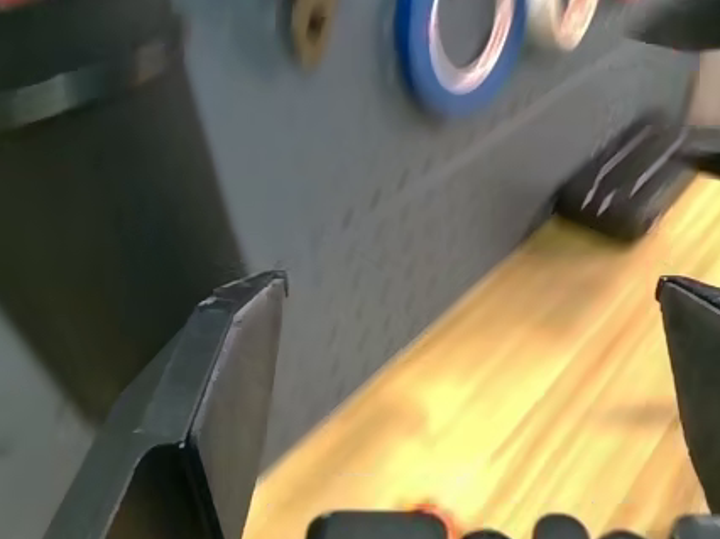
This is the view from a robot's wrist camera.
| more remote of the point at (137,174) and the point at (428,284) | The point at (428,284). |
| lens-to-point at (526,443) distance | 0.413 metres. |
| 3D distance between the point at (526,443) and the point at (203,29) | 0.300 metres. |
